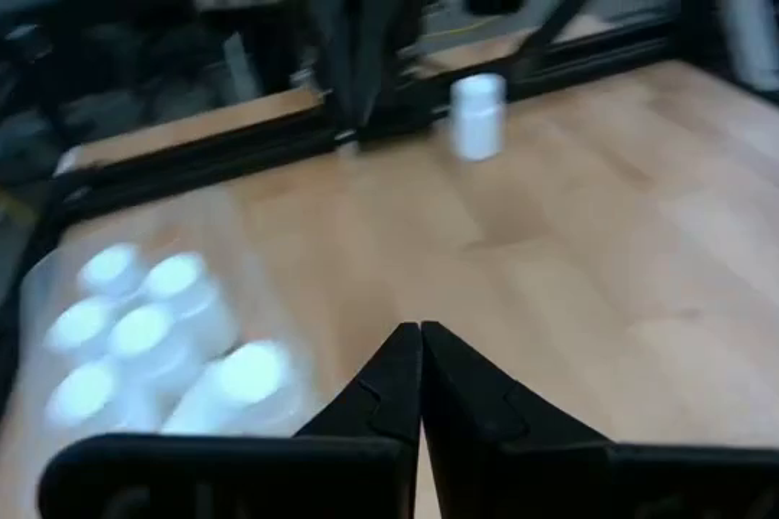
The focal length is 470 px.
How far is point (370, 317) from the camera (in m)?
0.345
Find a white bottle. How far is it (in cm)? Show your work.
Location: (478, 92)
Edges: (478, 75), (478, 160)
Size in the image = 160 - 75 = 85 px
Real size ≈ 7.7 cm
Distance from the camera = focal length * real size / size in the image = 470 * 7.7 / 85 = 42.6 cm
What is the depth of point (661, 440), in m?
0.254
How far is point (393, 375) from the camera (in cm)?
7.6
